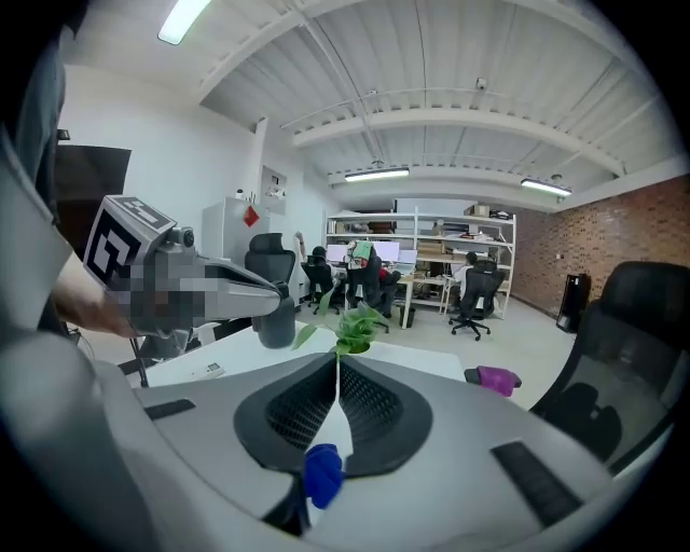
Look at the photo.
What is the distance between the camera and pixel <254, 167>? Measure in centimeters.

170 centimeters

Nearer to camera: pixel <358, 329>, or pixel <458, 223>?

Pixel <358, 329>

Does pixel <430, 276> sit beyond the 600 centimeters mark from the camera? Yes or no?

No

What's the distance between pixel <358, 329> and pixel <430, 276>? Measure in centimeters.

335 centimeters

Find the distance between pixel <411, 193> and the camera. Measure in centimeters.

325 centimeters

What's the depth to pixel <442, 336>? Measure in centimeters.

190 centimeters

